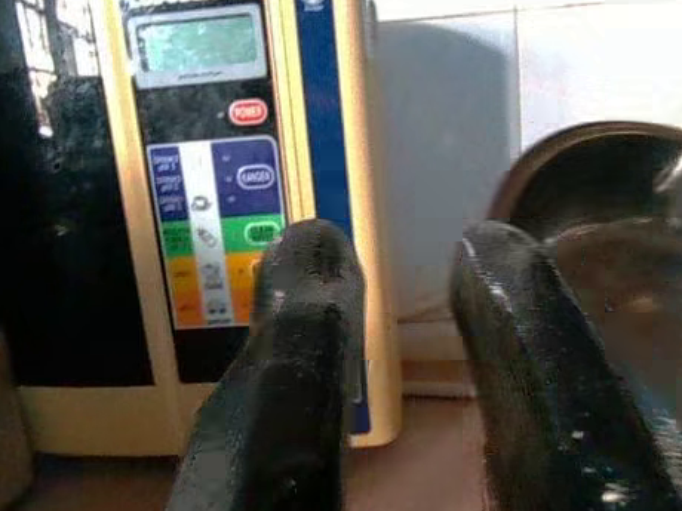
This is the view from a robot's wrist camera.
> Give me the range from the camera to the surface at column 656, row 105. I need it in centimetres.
44.8cm
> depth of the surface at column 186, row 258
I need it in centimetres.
33.3cm
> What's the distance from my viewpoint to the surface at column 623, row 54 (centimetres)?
44.5cm
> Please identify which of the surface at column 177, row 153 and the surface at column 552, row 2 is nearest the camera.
the surface at column 177, row 153
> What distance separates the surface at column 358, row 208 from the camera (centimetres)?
32.1cm
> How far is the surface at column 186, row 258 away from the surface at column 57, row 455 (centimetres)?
15.4cm
